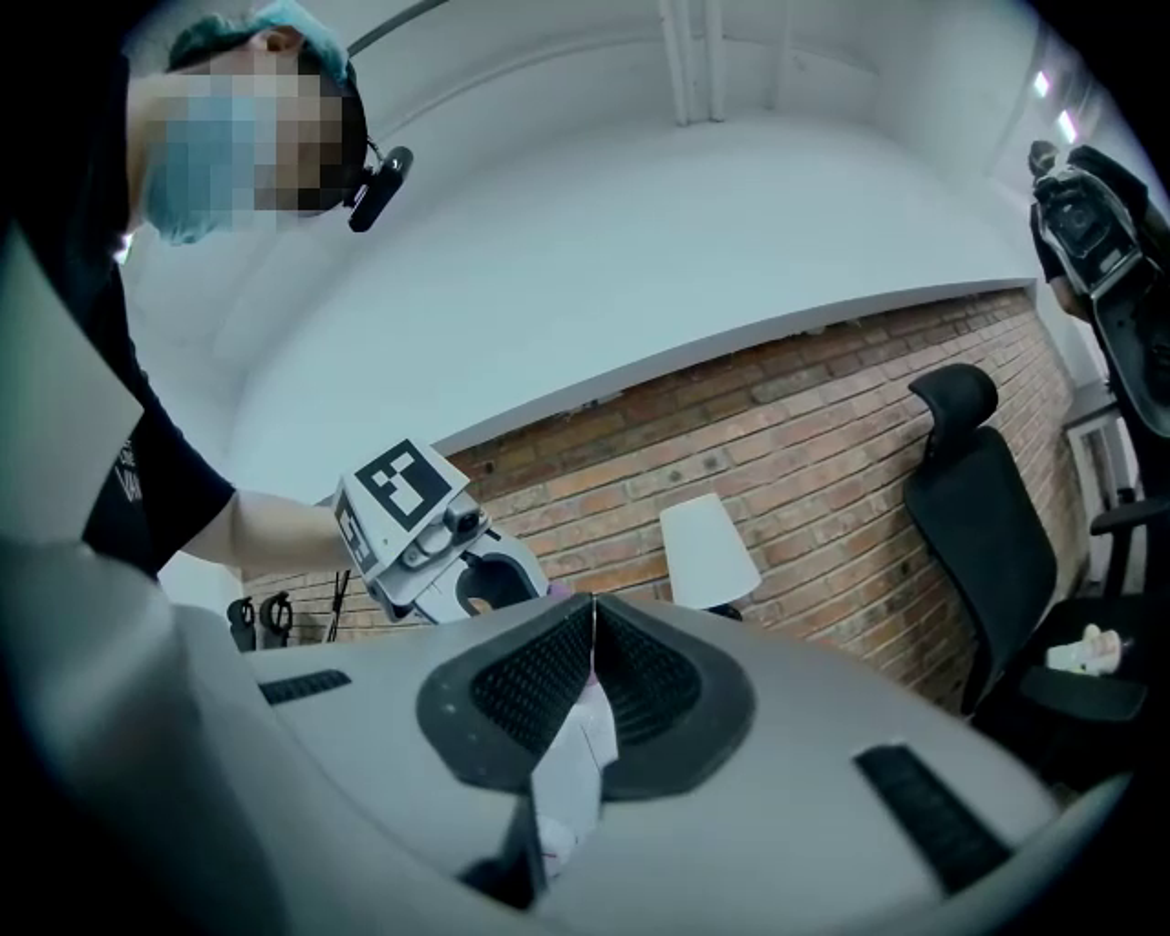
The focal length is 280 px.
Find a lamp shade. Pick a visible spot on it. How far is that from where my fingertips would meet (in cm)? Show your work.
Where the fingertips would meet: pixel (575, 591), depth: about 10.7 cm
Lamp shade: pixel (704, 551), depth: about 41.8 cm
Forward = object depth - fingertip depth = 41.8 - 10.7 = 31.1 cm
Right of the fingertips: about 18.9 cm
Down from the fingertips: about 9.3 cm
Total distance = sqrt(forward^2 + right^2 + down^2) = sqrt(31.1^2 + 18.9^2 + 9.3^2) = 37.6 cm
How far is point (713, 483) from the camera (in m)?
0.584
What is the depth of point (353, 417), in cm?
73.7
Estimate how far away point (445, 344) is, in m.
0.691
